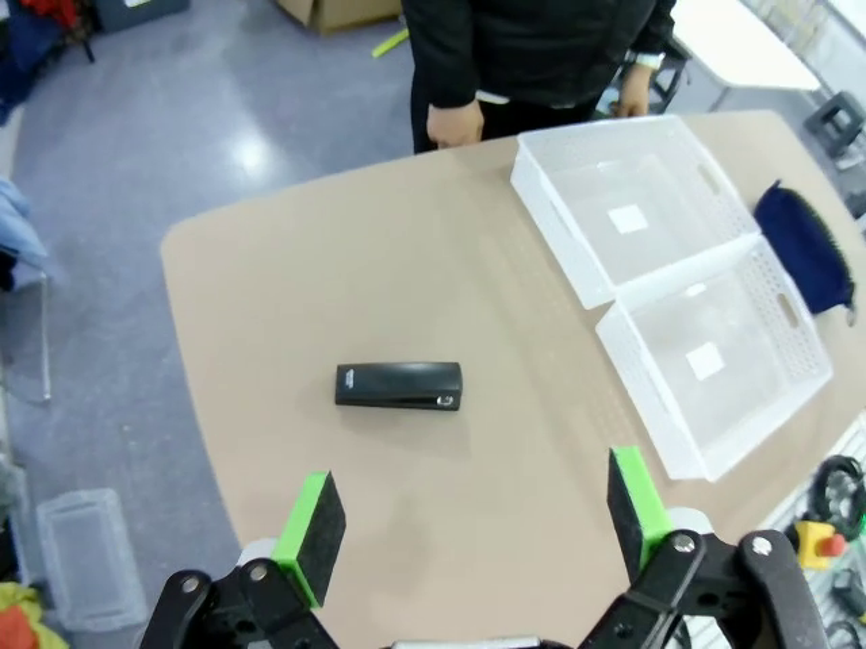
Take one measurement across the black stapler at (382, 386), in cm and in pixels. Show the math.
Real span ~ 11.2 cm
Edge pixels: (336, 386), (462, 386)
Span in pixels = 462 - 336 = 126 px
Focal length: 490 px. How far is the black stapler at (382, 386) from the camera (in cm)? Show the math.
Depth = focal length * real span / span in pixels = 490 * 11.2 / 126 = 43.6 cm
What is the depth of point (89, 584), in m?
1.011
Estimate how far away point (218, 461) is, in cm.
41.7
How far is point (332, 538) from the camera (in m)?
0.127
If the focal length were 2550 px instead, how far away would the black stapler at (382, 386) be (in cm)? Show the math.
Depth = focal length * real span / span in pixels = 2550 * 11.2 / 126 = 226.7 cm
